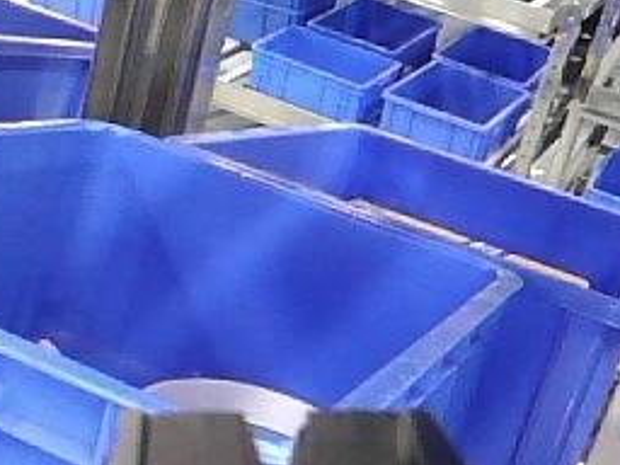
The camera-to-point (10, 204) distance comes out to 29 in.
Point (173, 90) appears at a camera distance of 45 in.
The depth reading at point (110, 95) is 45 in.
